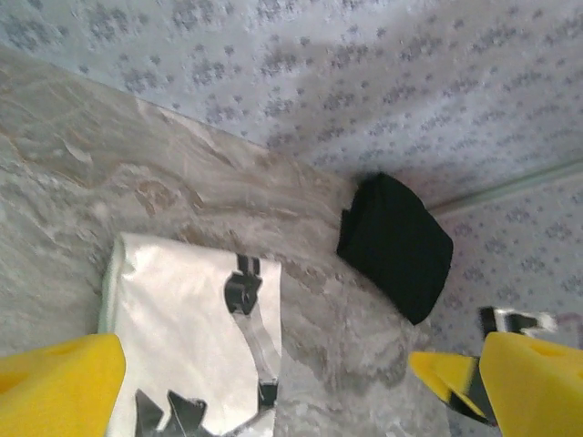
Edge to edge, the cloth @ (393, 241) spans 271 mm.
